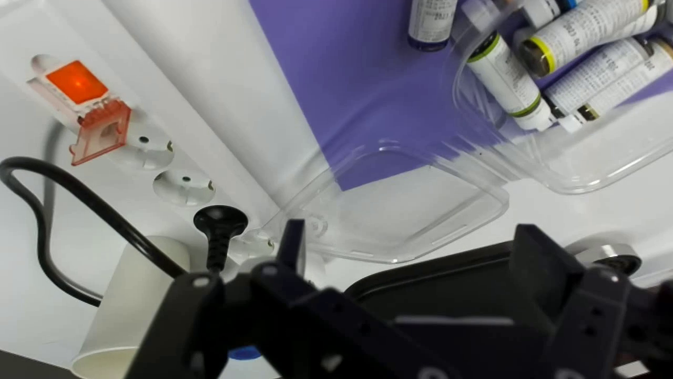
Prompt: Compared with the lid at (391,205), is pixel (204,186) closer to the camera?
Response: Yes.

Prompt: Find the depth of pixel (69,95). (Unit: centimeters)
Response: 20.2 centimeters.

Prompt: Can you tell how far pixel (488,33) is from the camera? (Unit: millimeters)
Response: 238 millimeters.

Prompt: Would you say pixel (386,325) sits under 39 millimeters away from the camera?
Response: No.

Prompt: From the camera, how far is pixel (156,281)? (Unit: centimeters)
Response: 33.3 centimeters.

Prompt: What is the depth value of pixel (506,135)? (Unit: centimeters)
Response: 32.3 centimeters.

